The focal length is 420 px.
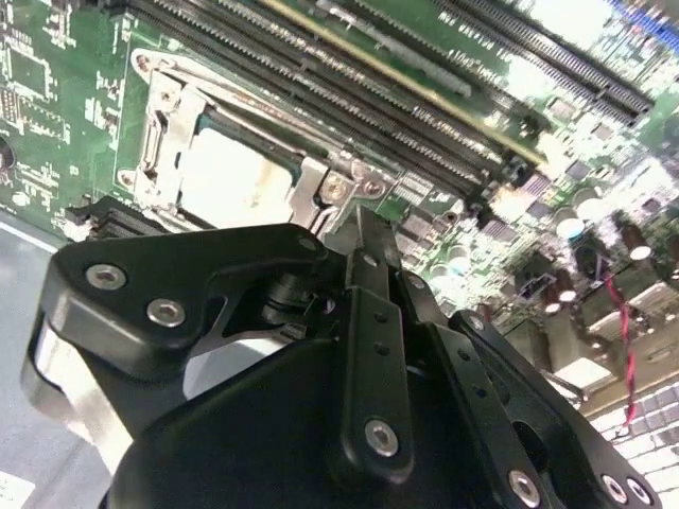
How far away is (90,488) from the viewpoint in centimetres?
16.4

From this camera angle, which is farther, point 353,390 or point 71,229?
point 71,229

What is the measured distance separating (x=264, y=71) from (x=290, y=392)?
112 millimetres

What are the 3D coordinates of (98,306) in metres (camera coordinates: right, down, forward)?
(-0.037, 0.009, 0.065)

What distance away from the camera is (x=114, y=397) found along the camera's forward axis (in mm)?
65

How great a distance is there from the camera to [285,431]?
0.064 m

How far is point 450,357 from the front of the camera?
0.089 metres

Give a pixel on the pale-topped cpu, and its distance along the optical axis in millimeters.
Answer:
(228,181), 167 millimeters

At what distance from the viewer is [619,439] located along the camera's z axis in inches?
5.85

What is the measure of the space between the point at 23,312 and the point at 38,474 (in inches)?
2.94

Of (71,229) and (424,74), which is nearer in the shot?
(424,74)

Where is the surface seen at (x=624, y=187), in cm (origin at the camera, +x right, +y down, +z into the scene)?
(9.8, -2.2, 14.2)

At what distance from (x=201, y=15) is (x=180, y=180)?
64 mm

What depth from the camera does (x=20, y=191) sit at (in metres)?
0.209

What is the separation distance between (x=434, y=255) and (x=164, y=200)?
0.119 metres

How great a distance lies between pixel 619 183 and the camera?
14.2cm

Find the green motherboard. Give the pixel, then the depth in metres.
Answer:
(63,97), 0.169 metres

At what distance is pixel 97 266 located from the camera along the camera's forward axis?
72 mm
